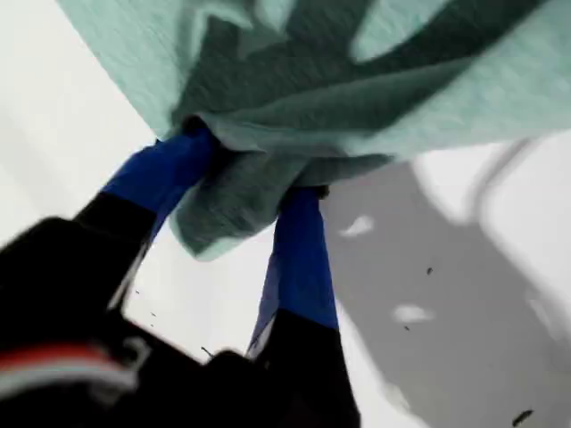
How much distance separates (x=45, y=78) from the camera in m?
0.189

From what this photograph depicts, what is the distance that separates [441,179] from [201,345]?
154 millimetres

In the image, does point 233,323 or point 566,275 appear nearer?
point 566,275

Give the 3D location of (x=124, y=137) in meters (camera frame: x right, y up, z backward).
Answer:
(-0.068, 0.033, -0.190)

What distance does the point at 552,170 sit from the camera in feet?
0.390

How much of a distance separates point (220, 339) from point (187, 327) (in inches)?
0.76

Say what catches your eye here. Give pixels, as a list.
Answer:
- mint-green tshirt (374, 89)

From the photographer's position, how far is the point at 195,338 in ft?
0.745

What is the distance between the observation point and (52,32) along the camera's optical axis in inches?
6.96

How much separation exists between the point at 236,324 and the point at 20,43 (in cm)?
15.4

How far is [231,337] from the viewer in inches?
8.46

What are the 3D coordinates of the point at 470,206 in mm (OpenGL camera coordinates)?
(57, 2, -132)

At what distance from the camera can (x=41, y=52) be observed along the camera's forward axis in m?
0.183

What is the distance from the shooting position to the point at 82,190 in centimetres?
21.9

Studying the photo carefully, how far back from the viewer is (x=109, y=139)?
0.634 ft

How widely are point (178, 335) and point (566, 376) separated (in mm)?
173
